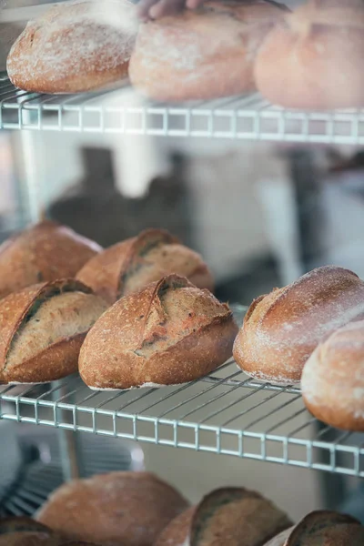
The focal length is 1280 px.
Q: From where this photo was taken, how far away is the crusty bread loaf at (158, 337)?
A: 1.65 m
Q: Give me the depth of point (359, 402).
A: 1.43 m
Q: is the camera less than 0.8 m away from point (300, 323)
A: Nope
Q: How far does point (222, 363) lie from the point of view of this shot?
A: 1.71 m
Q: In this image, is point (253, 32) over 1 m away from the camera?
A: Yep
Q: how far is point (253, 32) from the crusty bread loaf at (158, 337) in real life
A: 0.41 m
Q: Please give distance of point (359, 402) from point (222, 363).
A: 0.31 m
